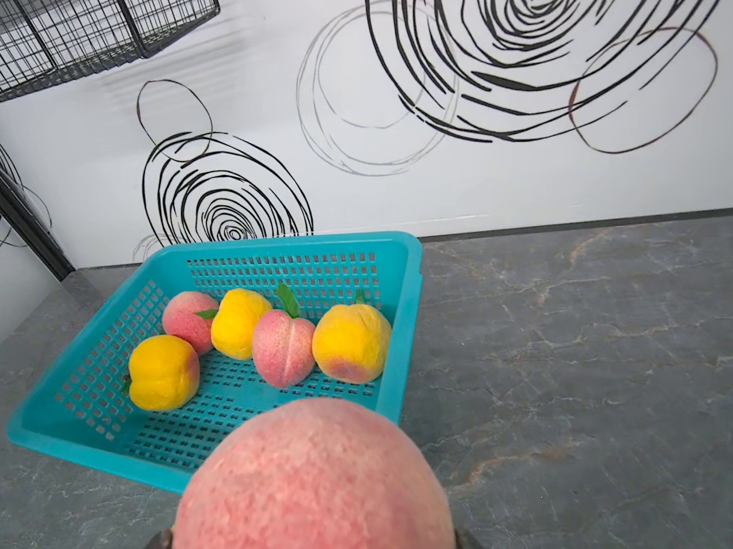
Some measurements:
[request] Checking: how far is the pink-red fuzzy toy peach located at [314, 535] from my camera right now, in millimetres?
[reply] Close to 72 millimetres.
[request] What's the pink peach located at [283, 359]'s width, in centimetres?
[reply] Close to 5.8 centimetres.
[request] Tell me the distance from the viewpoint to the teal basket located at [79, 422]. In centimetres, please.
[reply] Close to 39.8 centimetres.
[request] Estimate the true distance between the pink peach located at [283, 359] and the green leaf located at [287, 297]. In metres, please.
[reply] Just about 0.064 metres.
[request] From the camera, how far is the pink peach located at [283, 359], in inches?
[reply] It's roughly 14.9 inches from the lens.
